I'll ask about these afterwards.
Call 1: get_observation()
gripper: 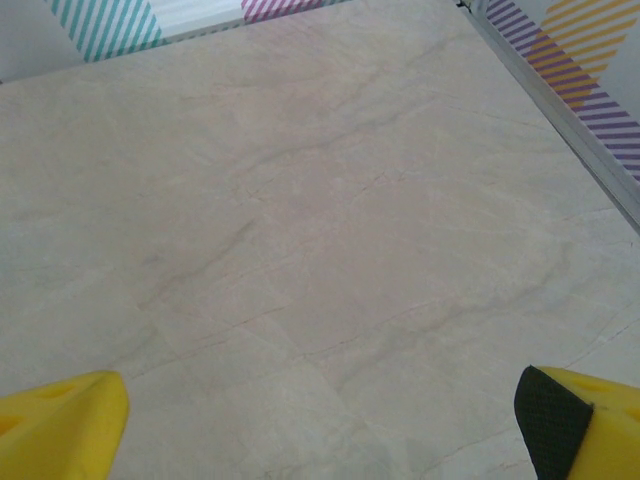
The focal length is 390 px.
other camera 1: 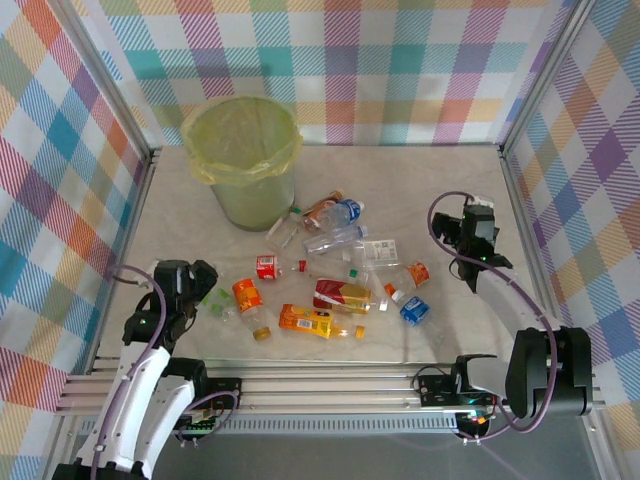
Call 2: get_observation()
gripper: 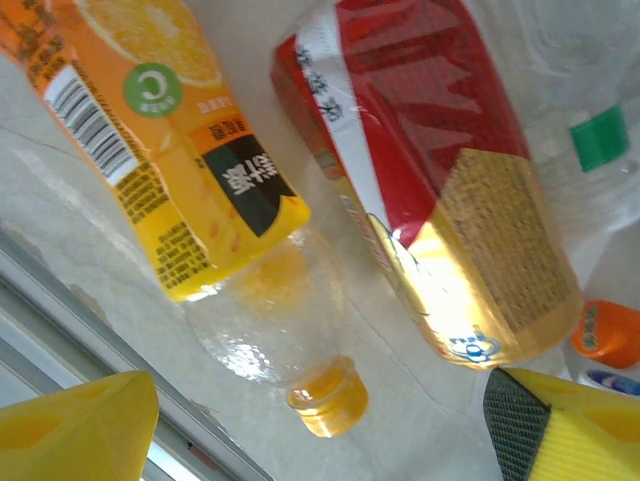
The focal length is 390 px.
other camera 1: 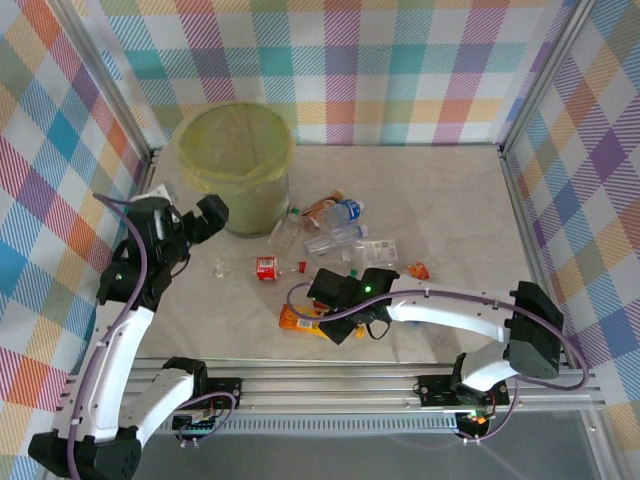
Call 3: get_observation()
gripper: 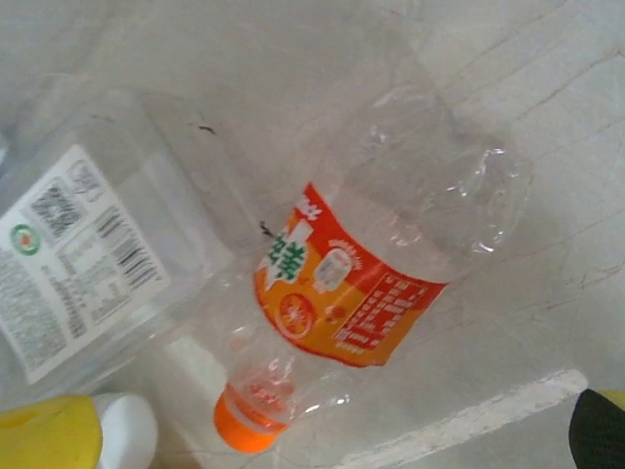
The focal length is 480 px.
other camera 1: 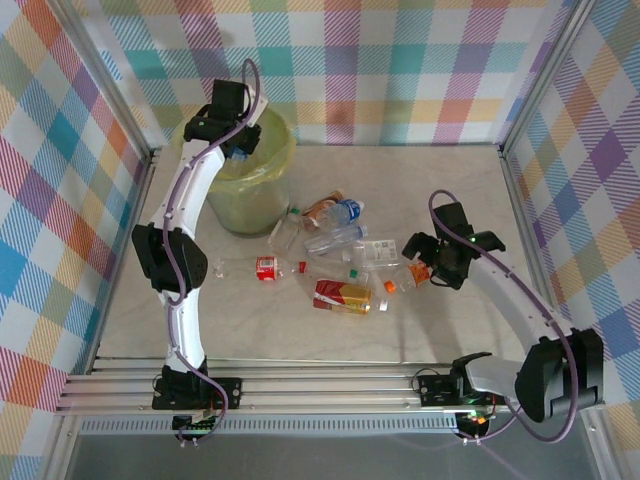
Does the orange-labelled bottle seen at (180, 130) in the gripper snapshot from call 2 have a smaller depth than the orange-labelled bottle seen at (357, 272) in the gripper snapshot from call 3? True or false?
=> true
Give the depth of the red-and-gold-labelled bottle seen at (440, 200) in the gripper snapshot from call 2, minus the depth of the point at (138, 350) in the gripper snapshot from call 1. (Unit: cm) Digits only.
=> -11.7
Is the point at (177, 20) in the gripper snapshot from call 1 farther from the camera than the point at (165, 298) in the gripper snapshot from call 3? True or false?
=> true
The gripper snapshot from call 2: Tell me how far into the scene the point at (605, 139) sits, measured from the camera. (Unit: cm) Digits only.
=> 14.5
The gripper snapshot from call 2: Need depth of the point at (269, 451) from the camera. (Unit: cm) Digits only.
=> 20.2
